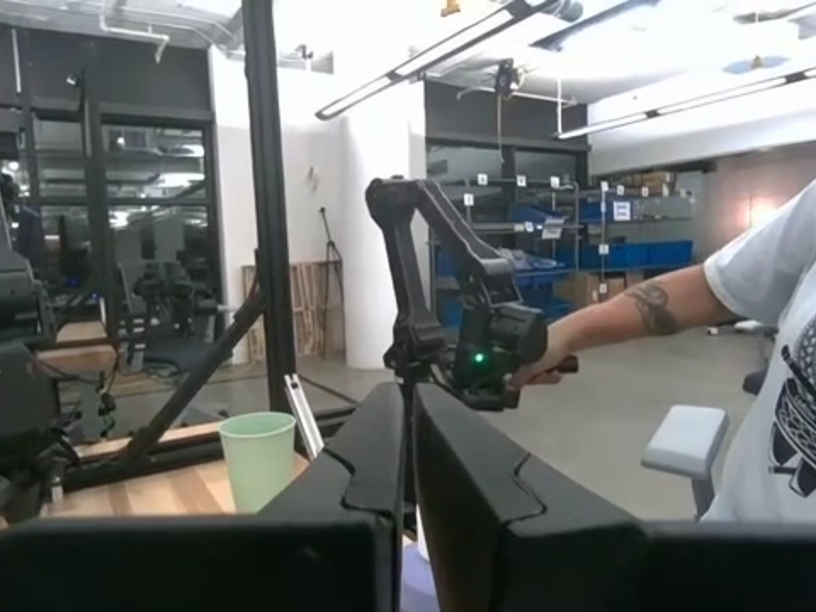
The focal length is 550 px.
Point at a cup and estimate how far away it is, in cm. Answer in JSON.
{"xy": [257, 434], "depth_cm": 55.1}
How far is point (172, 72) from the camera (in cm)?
429.1
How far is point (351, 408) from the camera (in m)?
0.93
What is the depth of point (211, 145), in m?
4.36
